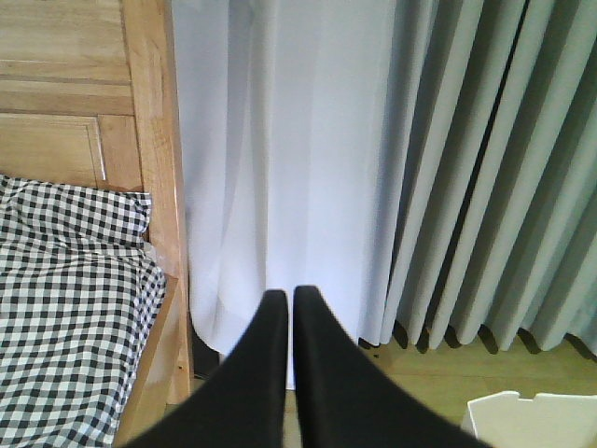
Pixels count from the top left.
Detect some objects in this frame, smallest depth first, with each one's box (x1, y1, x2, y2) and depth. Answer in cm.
1. black white checkered bedding: [0, 175, 165, 447]; 69.7 cm
2. wooden bed frame: [0, 0, 192, 444]; 78.0 cm
3. white sheer curtain: [174, 0, 597, 354]; 106.9 cm

